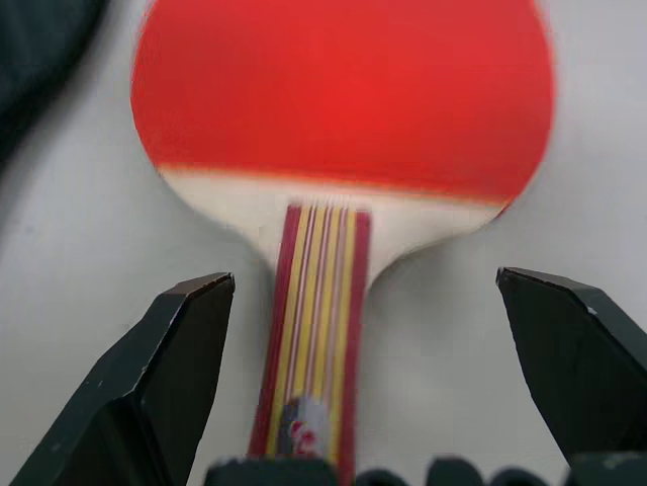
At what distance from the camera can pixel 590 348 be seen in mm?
68

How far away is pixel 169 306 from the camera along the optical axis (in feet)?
0.236

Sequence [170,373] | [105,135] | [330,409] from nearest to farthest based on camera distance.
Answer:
1. [170,373]
2. [330,409]
3. [105,135]

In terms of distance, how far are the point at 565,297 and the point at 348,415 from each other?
54 millimetres

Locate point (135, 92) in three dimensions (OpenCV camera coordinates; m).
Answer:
(-0.056, -0.046, 0.121)

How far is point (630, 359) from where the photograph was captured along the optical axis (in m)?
0.060

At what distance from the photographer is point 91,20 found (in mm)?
144

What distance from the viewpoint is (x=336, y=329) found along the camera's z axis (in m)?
0.101

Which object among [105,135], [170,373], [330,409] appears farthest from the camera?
[105,135]

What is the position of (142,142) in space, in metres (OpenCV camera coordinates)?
(-0.052, -0.030, 0.118)

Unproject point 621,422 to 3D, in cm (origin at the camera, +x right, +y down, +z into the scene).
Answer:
(4.8, 2.8, 6.2)

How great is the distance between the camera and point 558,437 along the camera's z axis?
77 mm

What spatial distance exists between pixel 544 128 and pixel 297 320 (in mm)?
93

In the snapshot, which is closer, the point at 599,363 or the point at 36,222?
the point at 599,363

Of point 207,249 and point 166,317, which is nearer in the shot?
point 166,317

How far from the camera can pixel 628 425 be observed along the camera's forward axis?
6.2 cm

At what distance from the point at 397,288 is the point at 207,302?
0.190 feet

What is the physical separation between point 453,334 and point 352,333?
32 mm

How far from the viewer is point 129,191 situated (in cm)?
12.5

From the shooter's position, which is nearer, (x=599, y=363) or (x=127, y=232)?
(x=599, y=363)

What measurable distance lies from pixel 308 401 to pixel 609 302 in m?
0.064

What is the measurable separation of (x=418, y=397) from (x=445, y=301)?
0.092 ft

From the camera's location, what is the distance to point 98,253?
119 millimetres
